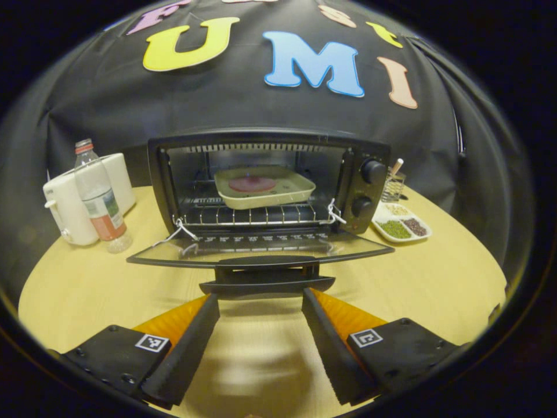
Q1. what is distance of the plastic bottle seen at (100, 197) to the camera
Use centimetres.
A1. Somewhere near 20.1 centimetres.

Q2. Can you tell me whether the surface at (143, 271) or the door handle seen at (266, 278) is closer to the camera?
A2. It's the door handle seen at (266, 278).

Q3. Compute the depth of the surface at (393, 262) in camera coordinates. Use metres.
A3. Depth: 0.298 metres.

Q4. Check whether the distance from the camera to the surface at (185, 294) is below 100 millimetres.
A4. nope

